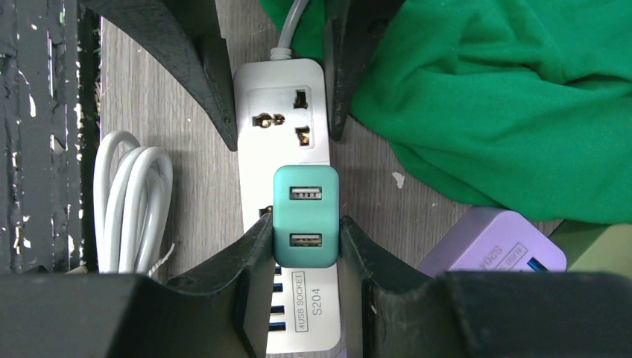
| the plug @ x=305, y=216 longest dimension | 3.9 cm |
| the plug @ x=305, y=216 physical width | 2.5 cm |
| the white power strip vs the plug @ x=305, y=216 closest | The plug |
